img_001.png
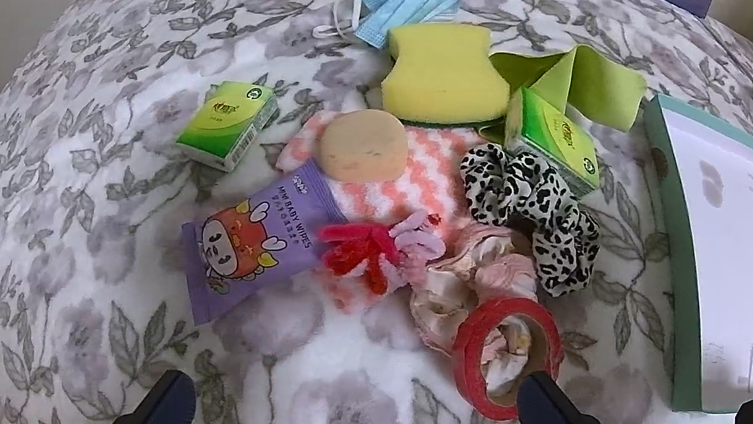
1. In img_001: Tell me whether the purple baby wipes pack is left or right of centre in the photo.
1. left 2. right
1
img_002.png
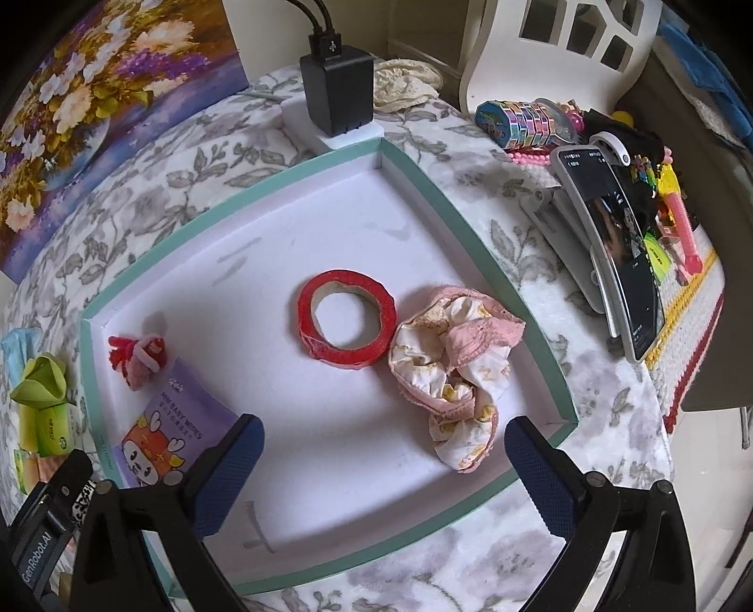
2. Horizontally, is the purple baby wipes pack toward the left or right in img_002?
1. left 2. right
1
